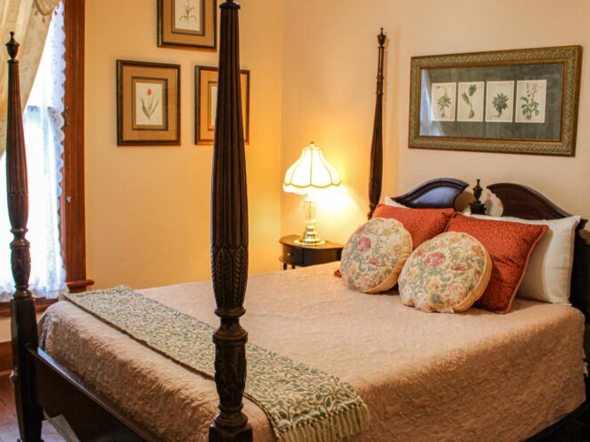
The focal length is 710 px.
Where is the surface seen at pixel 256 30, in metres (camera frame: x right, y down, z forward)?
(-0.27, -1.33, 4.93)

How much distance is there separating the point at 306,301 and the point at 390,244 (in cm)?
51

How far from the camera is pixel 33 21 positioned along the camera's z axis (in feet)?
12.6

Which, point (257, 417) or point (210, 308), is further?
point (210, 308)

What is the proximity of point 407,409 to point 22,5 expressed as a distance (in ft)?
9.70

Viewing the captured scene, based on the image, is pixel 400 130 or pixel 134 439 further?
pixel 400 130

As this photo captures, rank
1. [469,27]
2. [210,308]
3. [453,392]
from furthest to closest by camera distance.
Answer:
[469,27]
[210,308]
[453,392]

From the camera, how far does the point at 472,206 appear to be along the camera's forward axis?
3.70 m

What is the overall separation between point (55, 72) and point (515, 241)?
8.87ft

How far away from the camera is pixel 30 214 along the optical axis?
13.3ft

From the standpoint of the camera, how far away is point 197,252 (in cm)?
484

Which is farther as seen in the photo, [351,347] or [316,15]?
[316,15]

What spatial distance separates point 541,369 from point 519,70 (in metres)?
1.54

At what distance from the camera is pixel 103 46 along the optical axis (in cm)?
425

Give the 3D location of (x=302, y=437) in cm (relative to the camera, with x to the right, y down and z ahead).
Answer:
(2, 62, 202)

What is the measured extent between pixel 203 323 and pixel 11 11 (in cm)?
215

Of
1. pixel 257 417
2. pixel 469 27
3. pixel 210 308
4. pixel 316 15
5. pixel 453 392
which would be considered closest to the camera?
pixel 257 417

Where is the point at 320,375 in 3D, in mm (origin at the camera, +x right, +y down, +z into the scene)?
(82, 496, 2266)

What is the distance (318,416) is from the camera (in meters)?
2.07

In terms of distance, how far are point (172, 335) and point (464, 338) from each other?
44.3 inches

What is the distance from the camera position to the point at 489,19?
374 cm

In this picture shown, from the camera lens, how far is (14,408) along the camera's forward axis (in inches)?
141

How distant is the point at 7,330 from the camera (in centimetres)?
408
